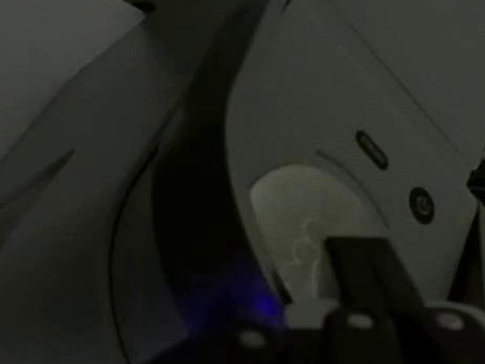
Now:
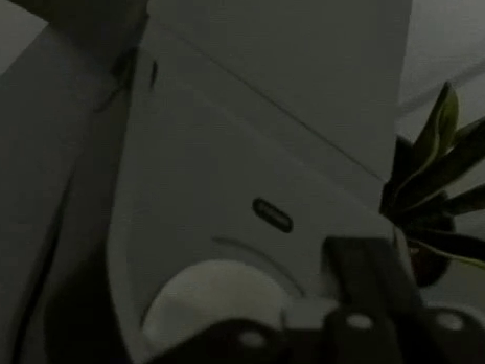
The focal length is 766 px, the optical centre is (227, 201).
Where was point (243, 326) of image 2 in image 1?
on the gripper
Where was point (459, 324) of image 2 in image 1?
on the gripper
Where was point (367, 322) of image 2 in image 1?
on the gripper
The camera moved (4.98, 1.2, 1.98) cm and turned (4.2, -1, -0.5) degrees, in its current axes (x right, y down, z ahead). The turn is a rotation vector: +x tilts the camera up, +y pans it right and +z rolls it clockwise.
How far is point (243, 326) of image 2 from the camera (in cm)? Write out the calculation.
In image 1: it moves with the camera, so can't triangulate
Depth ≈ 12.1 cm
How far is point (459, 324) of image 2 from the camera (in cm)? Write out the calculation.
In image 1: it moves with the camera, so can't triangulate
Depth ≈ 12.7 cm
